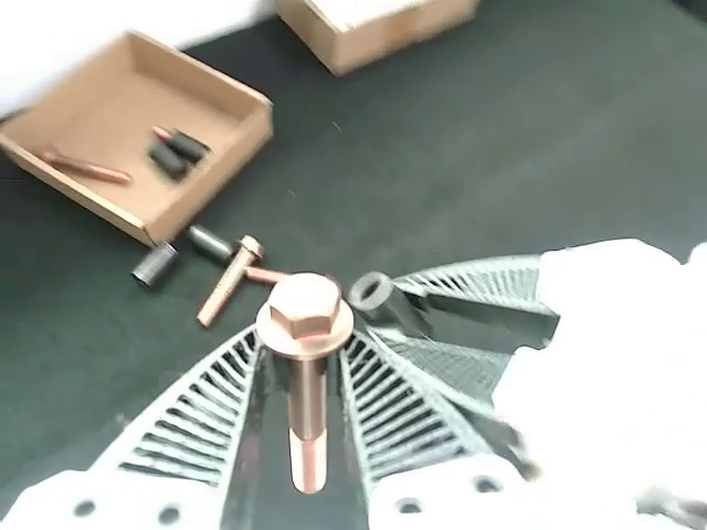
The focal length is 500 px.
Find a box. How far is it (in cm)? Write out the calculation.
Pixel: (207, 166)
Endpoints: (61, 80), (225, 183)
Apparent size = sqrt((225 - 61)^2 + (183 - 80)^2) = 194 px
True size ≈ 16.3 cm
Distance from the camera = focal length * true size / apparent size = 500 * 16.3 / 194 = 42.0 cm
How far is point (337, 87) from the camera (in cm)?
50.8
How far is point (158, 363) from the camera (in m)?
0.351
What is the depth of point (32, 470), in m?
0.309
